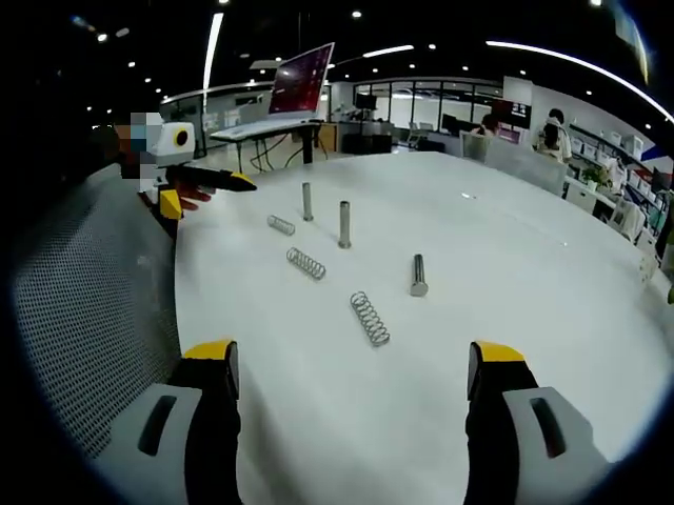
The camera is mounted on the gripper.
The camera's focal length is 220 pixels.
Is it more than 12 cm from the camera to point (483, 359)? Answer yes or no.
no
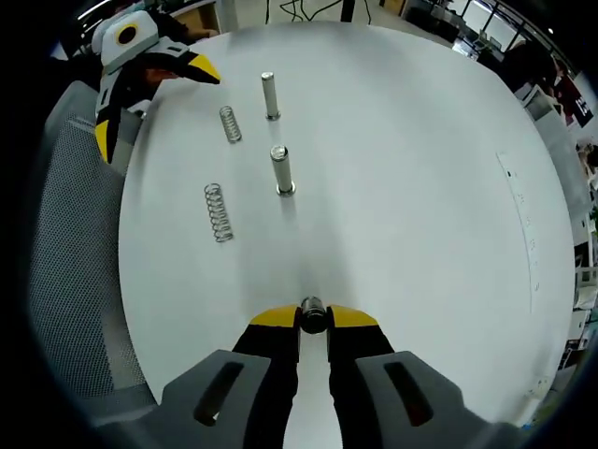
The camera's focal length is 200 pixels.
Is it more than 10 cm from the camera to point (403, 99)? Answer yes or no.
yes
